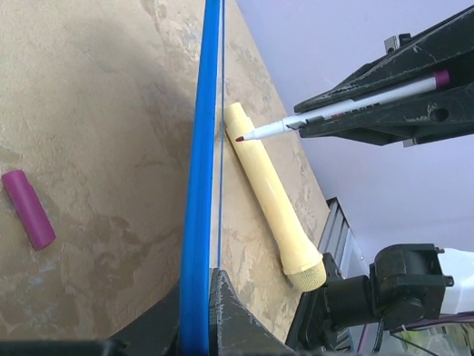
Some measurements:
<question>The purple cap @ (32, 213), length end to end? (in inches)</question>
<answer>Around 1.6 inches</answer>
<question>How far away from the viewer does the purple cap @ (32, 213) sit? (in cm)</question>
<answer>Around 18.1 centimeters</answer>
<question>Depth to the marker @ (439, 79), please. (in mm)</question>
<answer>Around 201 millimeters</answer>
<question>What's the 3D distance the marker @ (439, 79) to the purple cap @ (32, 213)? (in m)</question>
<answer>Around 0.236 meters</answer>
